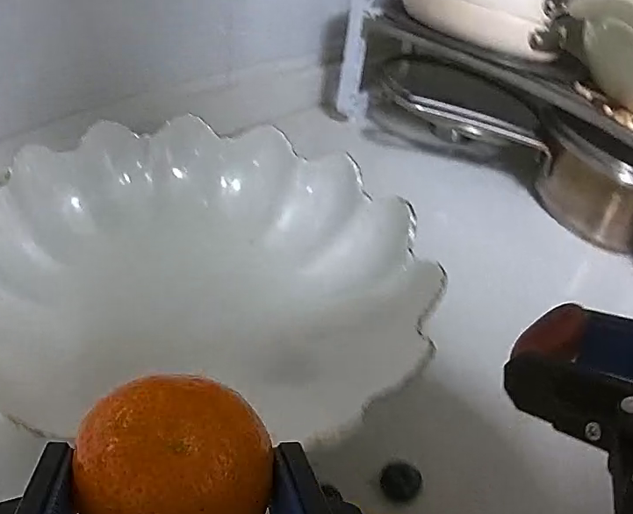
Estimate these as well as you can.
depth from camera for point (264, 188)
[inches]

15.4

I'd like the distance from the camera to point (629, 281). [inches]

18.6

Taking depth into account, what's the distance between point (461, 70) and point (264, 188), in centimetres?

41.2

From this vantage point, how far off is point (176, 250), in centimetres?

36.1

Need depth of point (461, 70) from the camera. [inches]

26.2

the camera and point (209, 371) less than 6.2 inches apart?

nope

